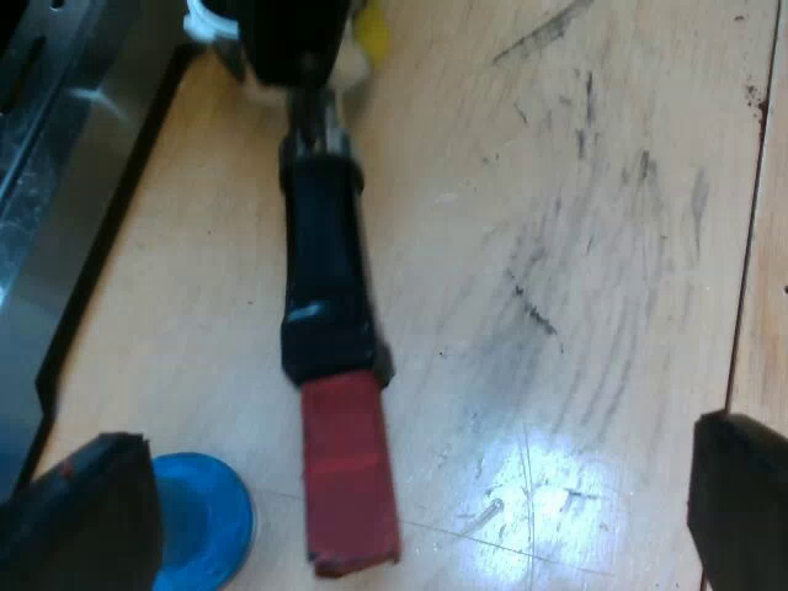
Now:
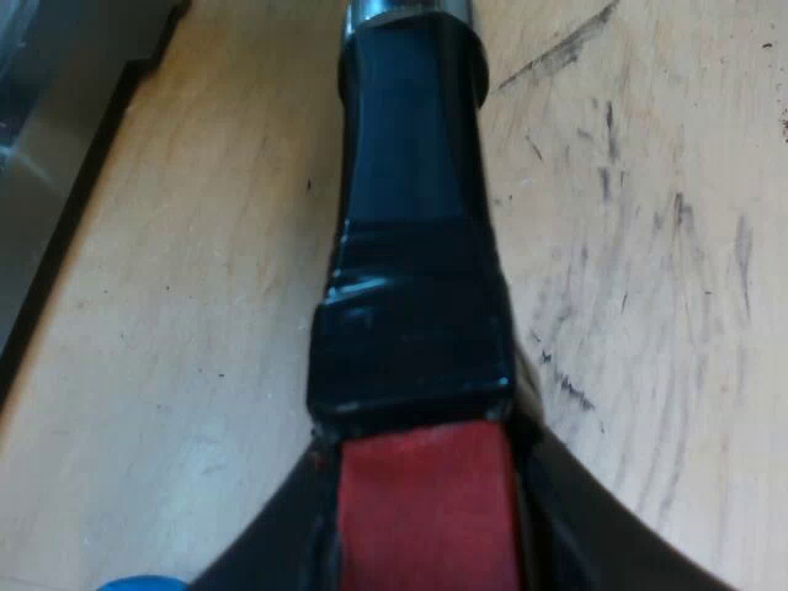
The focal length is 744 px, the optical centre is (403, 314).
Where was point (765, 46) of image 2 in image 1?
[737, 19]
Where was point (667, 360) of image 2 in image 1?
[623, 293]
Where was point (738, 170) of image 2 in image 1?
[700, 131]
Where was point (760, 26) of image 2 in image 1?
[733, 2]
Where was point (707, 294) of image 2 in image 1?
[662, 239]
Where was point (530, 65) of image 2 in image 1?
[521, 41]
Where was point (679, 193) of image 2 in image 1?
[645, 152]
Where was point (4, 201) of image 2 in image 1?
[79, 158]
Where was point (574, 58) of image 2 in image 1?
[561, 34]
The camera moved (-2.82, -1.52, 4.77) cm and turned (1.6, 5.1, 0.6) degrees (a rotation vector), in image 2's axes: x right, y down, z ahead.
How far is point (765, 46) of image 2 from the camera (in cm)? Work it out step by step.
Match in image 1: (737, 19)
Lens distortion: small
Without the rotation = (737, 19) rotated by (-1.6, -5.1, -0.6) degrees = (654, 49)
Parallax in x = 654 - 765 = -111 px
Pixels from centre = 654 - 403 = 251 px
Depth = (focal length * move right - pixels from centre * move ahead) / parallax = (744 * (-2.82) - 251 * 4.77) / (-111) = (-2098.08 - 1197.27) / (-111) = -3295.35 / (-111) = 29.7 cm
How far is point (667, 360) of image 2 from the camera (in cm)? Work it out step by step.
Match in image 1: (623, 293)
Lens distortion: small
Without the rotation = (623, 293) rotated by (-1.6, -5.1, -0.6) degrees = (552, 312)
Parallax in x = 552 - 667 = -115 px
Pixels from centre = 552 - 403 = 149 px
Depth = (focal length * move right - pixels from centre * move ahead) / parallax = (744 * (-2.82) - 149 * 4.77) / (-115) = (-2098.08 - 710.73) / (-115) = -2808.81 / (-115) = 24.4 cm
